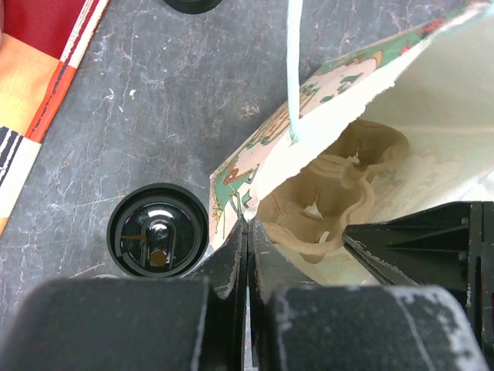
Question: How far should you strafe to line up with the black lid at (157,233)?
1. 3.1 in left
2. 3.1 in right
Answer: 1.

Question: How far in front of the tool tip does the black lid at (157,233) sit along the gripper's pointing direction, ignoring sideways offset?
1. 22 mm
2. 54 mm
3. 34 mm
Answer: 2.

